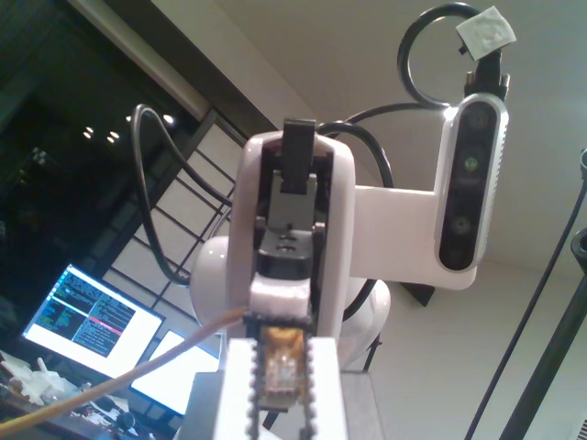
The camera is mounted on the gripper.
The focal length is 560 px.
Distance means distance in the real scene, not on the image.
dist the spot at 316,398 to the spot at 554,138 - 259.1 cm
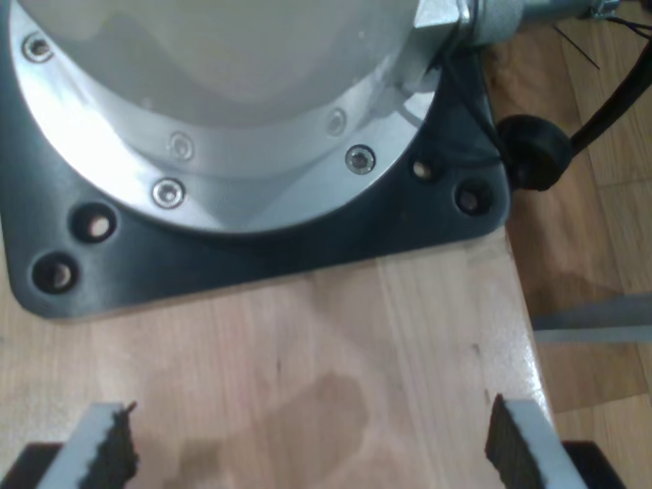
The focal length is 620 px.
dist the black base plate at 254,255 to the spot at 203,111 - 7.1 cm
